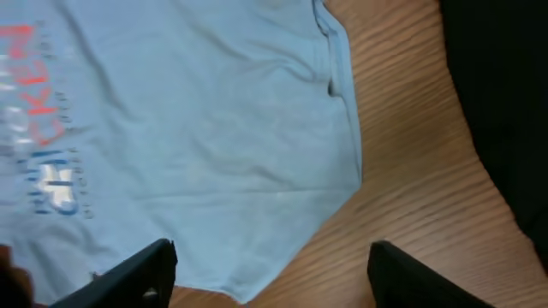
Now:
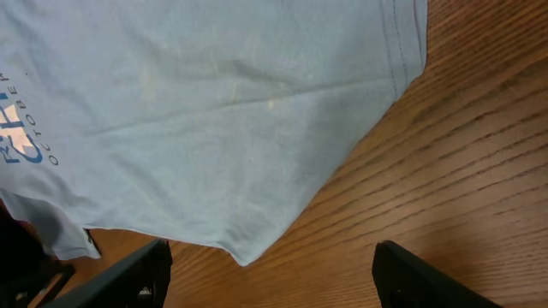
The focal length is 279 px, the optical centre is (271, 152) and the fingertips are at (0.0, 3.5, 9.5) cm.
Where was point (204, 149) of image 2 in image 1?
[227, 217]
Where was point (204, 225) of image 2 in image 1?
[213, 273]
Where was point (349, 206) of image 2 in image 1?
[318, 261]
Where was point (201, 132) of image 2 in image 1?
[227, 205]
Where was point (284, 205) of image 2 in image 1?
[278, 258]
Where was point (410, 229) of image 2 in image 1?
[355, 277]
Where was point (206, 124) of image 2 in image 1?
[231, 201]
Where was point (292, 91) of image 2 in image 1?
[292, 189]
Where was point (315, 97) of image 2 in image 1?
[306, 194]
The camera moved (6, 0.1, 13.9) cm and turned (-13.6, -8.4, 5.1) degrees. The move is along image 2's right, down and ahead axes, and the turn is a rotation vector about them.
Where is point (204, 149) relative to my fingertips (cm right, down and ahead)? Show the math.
Match in image 1: (227, 217)
Lens distortion: small
Without the rotation = (227, 217) rotated by (13.6, 8.4, -5.1) degrees = (272, 151)
Shift in x = 272 − 204 = 68 px
Pixels from centre = 272 − 271 = 1 px
Depth = (focal length × move right − pixels from centre × move ahead) / shift = (279 × 6 − 1 × 13.9) / 68 = (1674 − 13.9) / 68 = 1660.1 / 68 = 24.4 cm
Right of the camera = (x − centre x) × depth / focal length = (204 − 271) × 24.4 / 279 = -5.9 cm
Down from the camera = (y − centre y) × depth / focal length = (149 − 152) × 24.4 / 279 = -0.3 cm
Offset = (right, down, depth) − fingertips = (-5.9, -0.3, 24.4) − (0.0, 3.5, 9.5) = (-5.9, -3.8, 14.9) cm
Between the fingers? no
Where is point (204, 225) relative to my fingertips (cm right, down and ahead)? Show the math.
Match in image 1: (213, 273)
Lens distortion: small
Without the rotation = (213, 273) rotated by (13.6, 8.4, -5.1) degrees = (265, 202)
Shift in x = 265 − 204 = 61 px
Pixels from centre = 265 − 271 = -6 px
Depth = (focal length × move right − pixels from centre × move ahead) / shift = (279 × 6 − (-6) × 13.9) / 61 = (1674 − (-83.4)) / 61 = 1757.4 / 61 = 28.8 cm
Right of the camera = (x − centre x) × depth / focal length = (204 − 271) × 28.8 / 279 = -6.9 cm
Down from the camera = (y − centre y) × depth / focal length = (225 − 152) × 28.8 / 279 = 7.5 cm
Offset = (right, down, depth) − fingertips = (-6.9, 7.5, 28.8) − (0.0, 3.5, 9.5) = (-6.9, 4.0, 19.3) cm
Between the fingers? no
